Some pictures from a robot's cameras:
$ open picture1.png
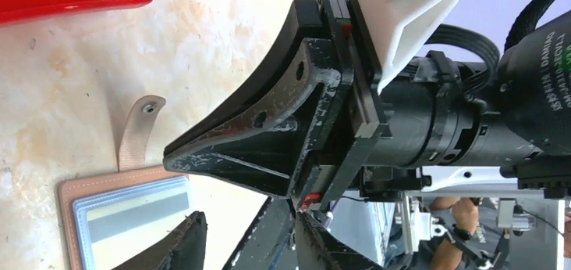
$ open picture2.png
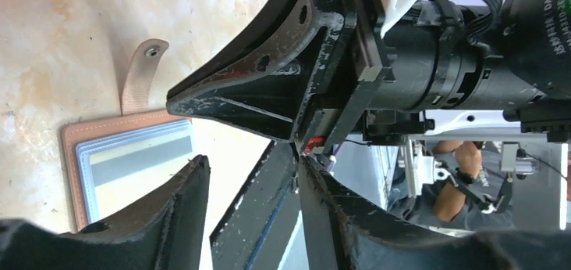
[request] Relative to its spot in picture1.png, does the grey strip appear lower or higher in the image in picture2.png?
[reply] higher
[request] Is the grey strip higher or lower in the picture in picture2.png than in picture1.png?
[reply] higher
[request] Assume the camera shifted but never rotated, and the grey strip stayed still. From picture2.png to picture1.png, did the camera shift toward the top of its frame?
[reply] yes
